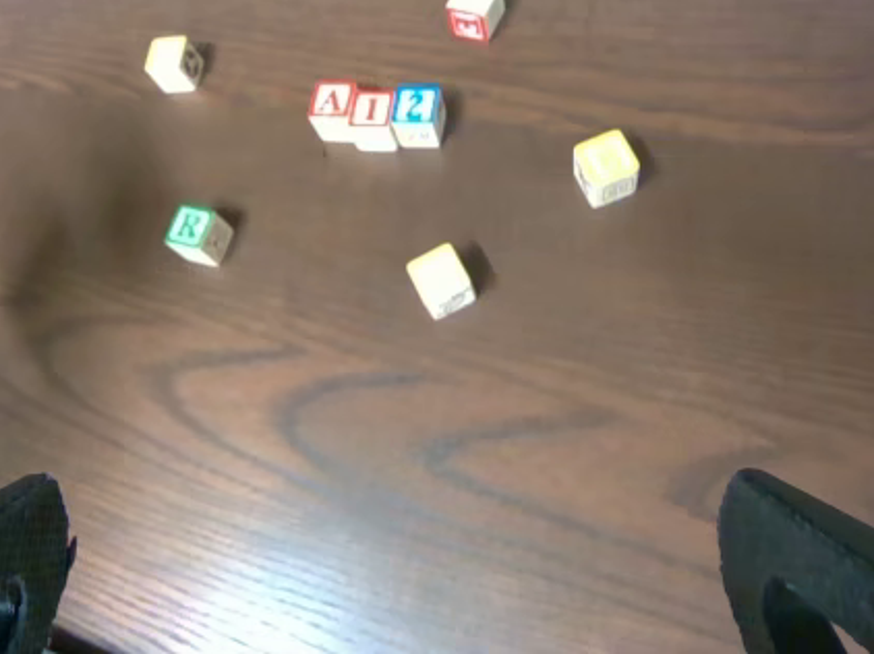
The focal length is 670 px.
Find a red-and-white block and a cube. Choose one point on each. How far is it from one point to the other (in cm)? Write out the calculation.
Red-and-white block: pixel (336, 92), depth ≈ 46.8 cm
Cube: pixel (197, 239), depth ≈ 45.3 cm
Offset across the image ≈ 13.9 cm
Depth offset = 46.8 - 45.3 = 1.5 cm
Distance = √(offset across the image² + depth offset²) = √(13.9² + 1.5²) = 14.0 cm
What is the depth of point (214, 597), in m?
0.394
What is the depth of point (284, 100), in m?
0.517
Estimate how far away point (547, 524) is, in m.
0.362
